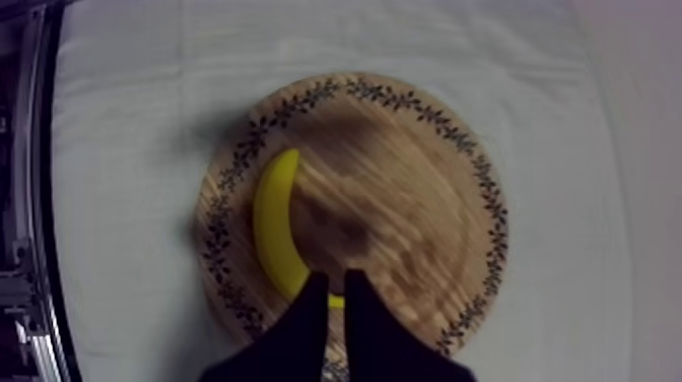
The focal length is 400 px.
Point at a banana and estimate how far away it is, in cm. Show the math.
Pixel: (271, 218)
Edge pixels: (273, 160), (286, 296)
Size in the image = √((286 − 273)² + (296 − 160)²) = 137 px
Physical size ≈ 11.6 cm
Depth = focal length × physical size / size in the image = 400 × 11.6 / 137 = 33.9 cm
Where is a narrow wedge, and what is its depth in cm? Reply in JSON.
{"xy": [278, 246], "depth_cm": 31.4}
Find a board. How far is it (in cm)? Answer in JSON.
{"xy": [406, 194], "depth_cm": 37.3}
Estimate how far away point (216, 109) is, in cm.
33.9
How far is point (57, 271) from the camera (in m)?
0.288
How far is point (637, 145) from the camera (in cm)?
43.0
